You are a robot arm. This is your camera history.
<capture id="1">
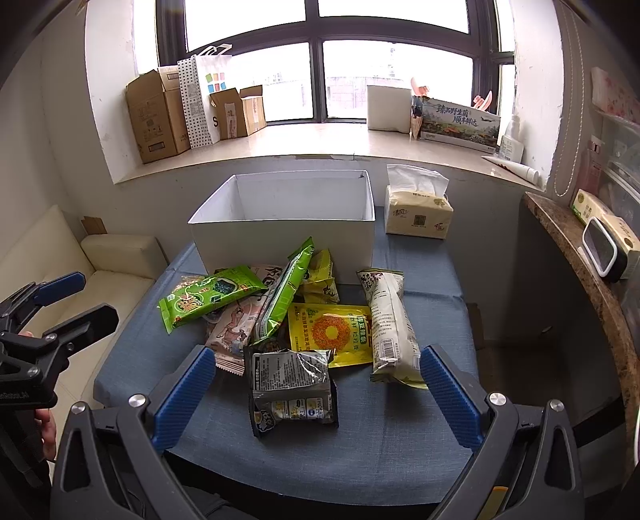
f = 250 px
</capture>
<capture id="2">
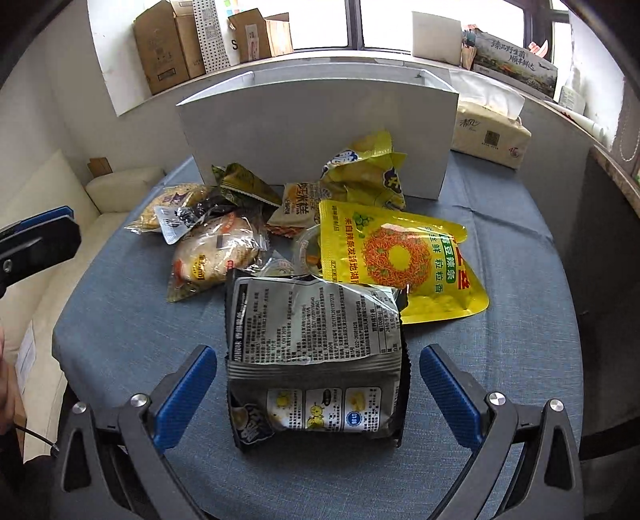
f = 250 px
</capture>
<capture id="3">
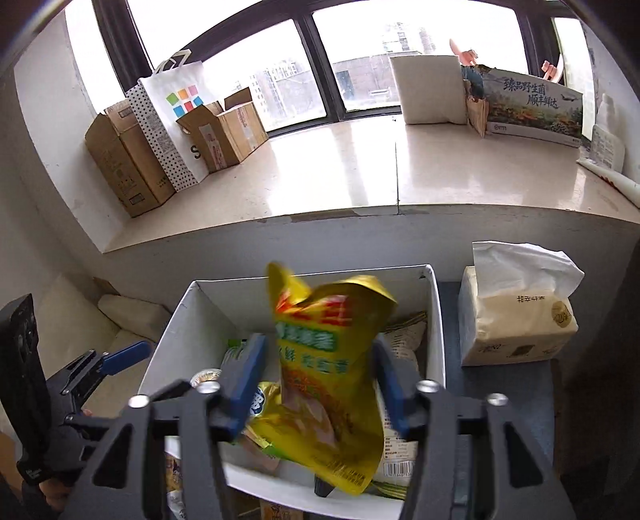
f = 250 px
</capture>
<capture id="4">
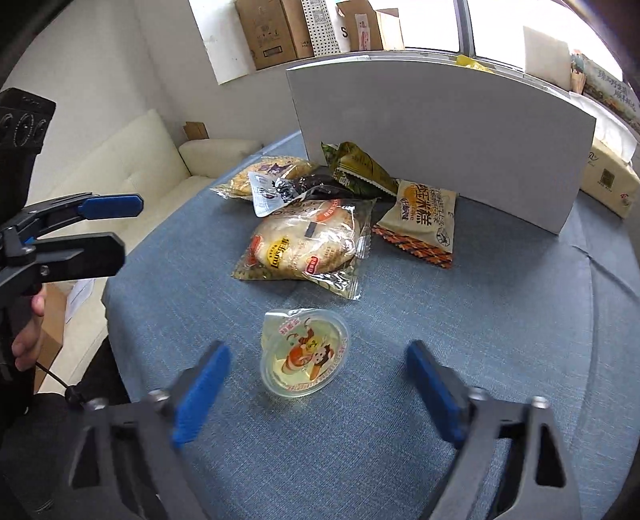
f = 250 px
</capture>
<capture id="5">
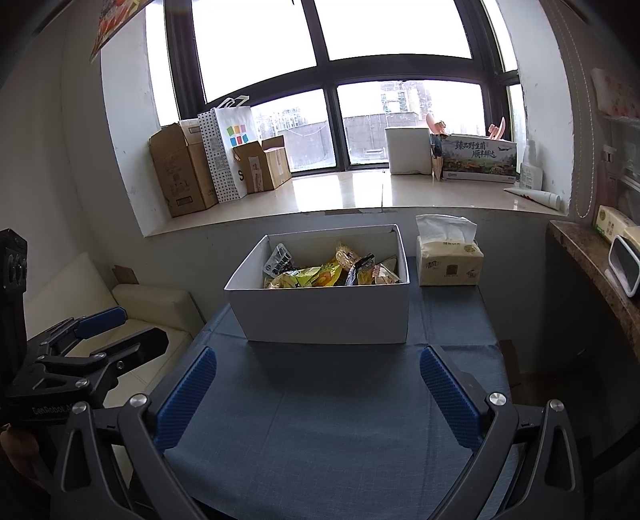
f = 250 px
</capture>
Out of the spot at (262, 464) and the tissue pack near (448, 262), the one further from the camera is the tissue pack near (448, 262).
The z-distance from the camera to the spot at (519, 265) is 50 centimetres.
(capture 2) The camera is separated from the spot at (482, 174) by 26 centimetres.
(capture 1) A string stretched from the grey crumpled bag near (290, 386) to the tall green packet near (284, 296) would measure 10 centimetres.
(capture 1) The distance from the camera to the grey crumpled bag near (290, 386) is 24 centimetres.
